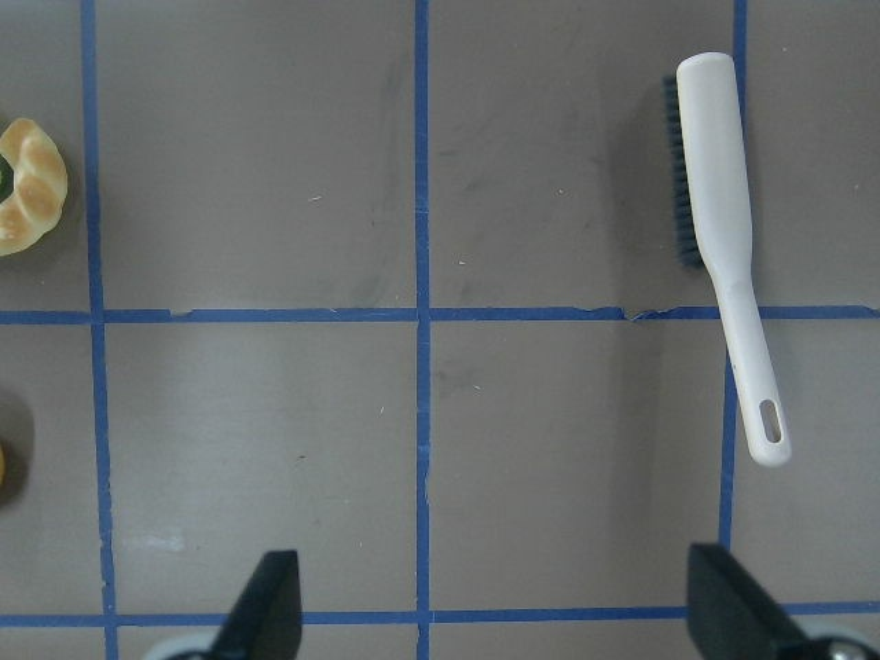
1. Judging by the photo, are the gripper fingertips left of the croissant at x=32, y=206 or right of it?
right
2. How do I get the croissant at x=32, y=206 to the location of the white brush handle at x=707, y=76? Answer in camera directions: left/right, up/down, forward/back. Answer in m. Roughly is fine. Use signs: + is right and up and forward.
0.47, 0.09, -0.01
